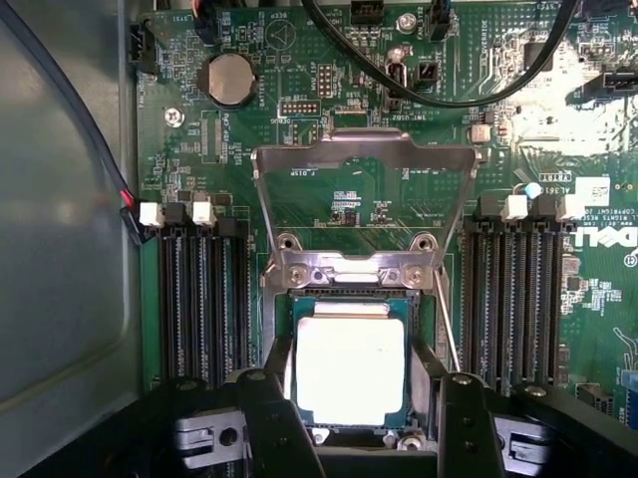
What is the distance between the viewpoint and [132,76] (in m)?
0.162

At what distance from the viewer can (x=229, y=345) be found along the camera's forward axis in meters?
0.166

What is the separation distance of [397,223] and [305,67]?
74mm

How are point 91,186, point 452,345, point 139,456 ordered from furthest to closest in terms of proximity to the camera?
point 452,345
point 91,186
point 139,456

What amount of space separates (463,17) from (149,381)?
0.661 ft

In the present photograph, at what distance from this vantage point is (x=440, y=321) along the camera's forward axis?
0.523ft

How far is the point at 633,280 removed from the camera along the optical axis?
0.158 meters

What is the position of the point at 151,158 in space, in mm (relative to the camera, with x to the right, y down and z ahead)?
(-71, -36, 166)

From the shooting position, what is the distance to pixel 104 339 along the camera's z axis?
147 millimetres

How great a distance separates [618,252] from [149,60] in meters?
0.207

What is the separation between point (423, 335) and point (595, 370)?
0.242 feet

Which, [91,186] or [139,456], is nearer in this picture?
[139,456]

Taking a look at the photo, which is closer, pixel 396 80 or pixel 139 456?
pixel 139 456

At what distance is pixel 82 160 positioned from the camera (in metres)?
0.134

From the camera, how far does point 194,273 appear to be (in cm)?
16.3

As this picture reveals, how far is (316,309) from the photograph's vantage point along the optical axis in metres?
0.152

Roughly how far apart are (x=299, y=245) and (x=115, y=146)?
0.273 ft

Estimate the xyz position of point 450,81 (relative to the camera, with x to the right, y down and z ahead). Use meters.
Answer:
(0.053, -0.066, 0.157)

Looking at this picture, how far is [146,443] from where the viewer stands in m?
0.083

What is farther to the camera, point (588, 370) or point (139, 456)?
point (588, 370)

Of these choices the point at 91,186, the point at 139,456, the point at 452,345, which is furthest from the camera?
the point at 452,345

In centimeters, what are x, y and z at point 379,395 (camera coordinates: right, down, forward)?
(2.2, 5.5, 14.1)

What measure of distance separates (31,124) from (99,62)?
0.149ft
